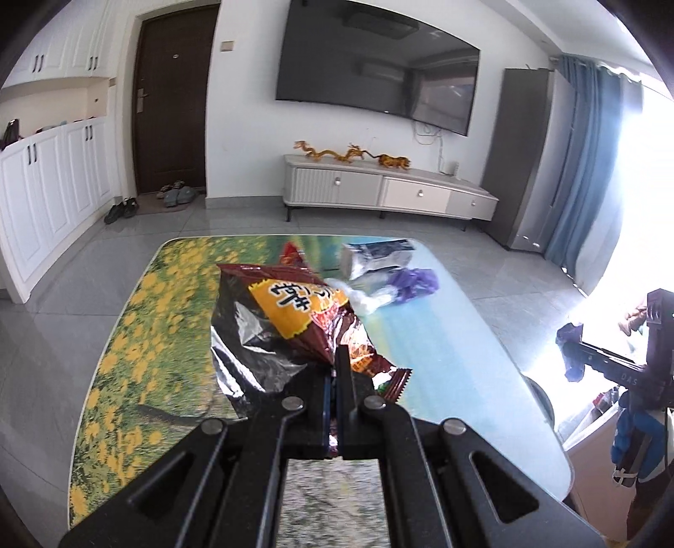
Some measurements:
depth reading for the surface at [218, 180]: 167.3 centimeters.
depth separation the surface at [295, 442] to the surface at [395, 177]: 156.2 centimeters.
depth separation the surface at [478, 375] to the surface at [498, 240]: 168.5 centimeters.
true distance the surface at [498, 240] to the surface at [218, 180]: 238.7 centimeters.
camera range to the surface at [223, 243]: 47.3 centimeters.
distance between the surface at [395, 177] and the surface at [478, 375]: 160.1 centimeters.
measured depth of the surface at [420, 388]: 27.0 centimeters.
